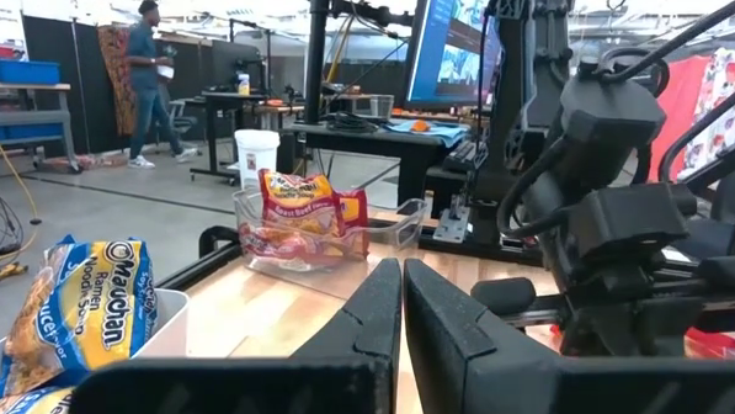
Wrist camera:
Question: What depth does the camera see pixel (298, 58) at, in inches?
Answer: 197.4 in

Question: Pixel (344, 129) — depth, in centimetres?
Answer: 115.5 cm

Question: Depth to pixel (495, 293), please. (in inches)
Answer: 10.1 in

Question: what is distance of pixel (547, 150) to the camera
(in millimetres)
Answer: 294 mm

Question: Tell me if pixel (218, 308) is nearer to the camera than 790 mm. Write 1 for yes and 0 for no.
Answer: 1

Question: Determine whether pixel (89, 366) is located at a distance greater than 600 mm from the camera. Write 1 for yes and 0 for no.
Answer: 0

